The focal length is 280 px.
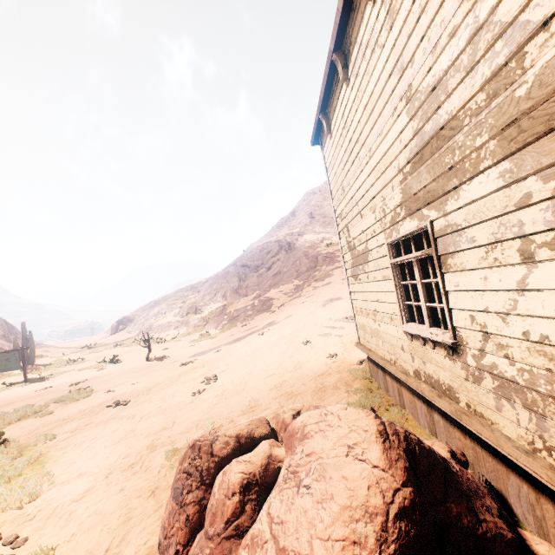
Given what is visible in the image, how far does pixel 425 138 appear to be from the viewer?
10.5ft

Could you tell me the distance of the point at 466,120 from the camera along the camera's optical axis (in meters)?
2.56

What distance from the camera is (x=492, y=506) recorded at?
215 centimetres

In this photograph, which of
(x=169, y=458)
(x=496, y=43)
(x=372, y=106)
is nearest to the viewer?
(x=496, y=43)

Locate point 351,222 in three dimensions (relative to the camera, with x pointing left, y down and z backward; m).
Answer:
(-1.78, -1.32, -6.64)

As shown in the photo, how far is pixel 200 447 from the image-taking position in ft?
8.82

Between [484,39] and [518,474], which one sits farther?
[518,474]

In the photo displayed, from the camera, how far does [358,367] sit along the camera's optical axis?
29.8 ft

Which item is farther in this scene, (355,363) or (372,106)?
(355,363)

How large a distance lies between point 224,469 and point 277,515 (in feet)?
2.36

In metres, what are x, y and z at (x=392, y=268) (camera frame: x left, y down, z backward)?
(-1.94, -0.15, -4.70)

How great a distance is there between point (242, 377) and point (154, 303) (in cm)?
5271

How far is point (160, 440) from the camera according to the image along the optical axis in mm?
6328

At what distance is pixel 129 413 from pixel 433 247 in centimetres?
928

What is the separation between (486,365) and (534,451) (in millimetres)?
756

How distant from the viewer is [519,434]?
2596 millimetres

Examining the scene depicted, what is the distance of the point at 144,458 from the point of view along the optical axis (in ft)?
18.6

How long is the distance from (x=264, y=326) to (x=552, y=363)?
613 inches

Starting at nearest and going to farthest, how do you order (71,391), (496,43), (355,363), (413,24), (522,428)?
(496,43) → (522,428) → (413,24) → (355,363) → (71,391)

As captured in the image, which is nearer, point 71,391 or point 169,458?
point 169,458

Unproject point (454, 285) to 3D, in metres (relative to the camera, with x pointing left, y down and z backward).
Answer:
(-2.01, 0.09, -3.14)

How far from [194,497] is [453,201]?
387 cm

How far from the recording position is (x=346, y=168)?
20.6 ft
